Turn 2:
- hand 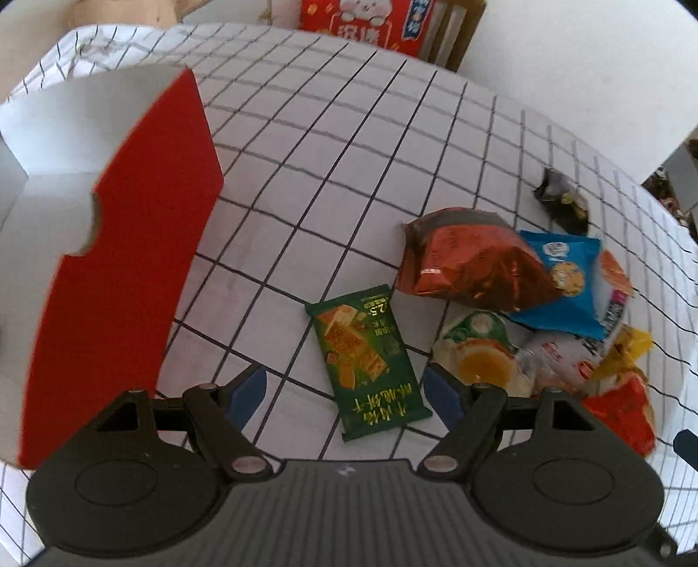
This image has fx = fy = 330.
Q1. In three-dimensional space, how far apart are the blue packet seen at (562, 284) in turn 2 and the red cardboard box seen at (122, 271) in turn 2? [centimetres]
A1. around 24.9 centimetres

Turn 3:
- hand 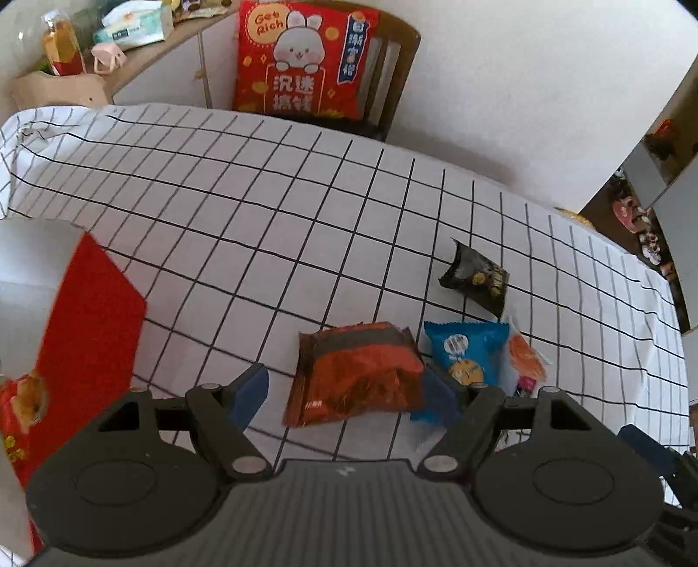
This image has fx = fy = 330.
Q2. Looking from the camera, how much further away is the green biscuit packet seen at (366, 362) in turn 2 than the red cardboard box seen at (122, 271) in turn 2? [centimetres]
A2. around 5.3 centimetres

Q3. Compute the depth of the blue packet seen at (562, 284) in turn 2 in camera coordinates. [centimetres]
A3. around 17.5 centimetres

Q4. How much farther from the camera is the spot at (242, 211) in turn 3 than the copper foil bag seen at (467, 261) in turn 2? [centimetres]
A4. 13.2 centimetres

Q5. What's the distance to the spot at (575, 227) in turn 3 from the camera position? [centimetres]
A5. around 35.5 centimetres

